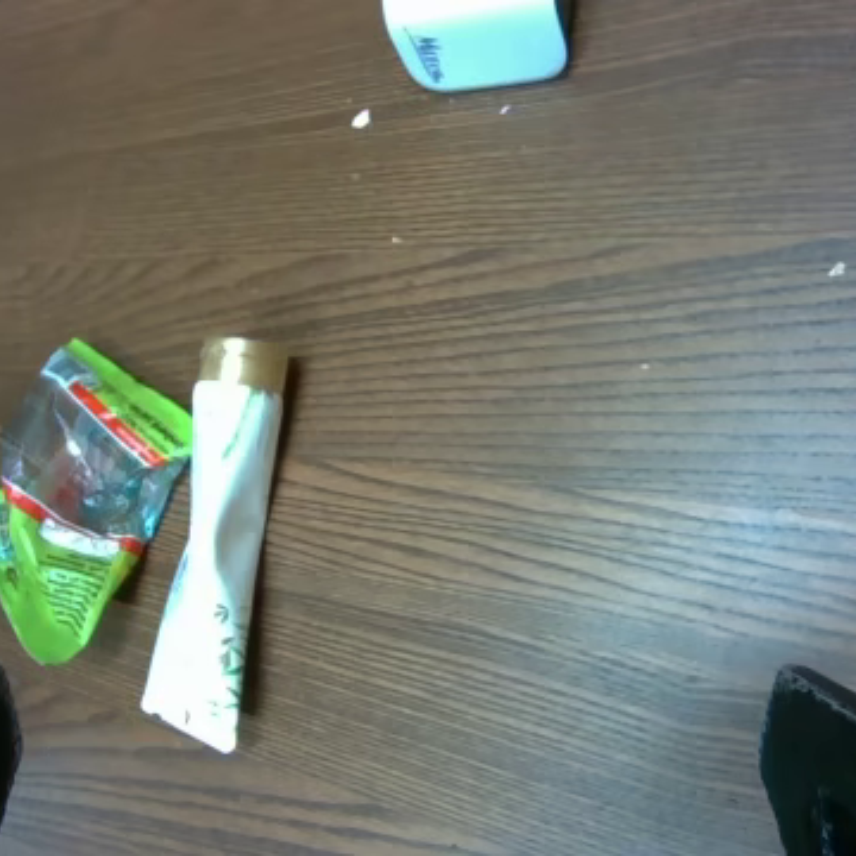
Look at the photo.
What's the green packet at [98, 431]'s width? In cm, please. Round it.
~10 cm
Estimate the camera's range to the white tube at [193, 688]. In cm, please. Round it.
~40 cm
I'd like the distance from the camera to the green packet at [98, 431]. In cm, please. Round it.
~46 cm
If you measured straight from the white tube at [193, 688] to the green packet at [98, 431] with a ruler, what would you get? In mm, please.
~163 mm
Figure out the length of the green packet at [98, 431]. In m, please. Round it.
~0.15 m
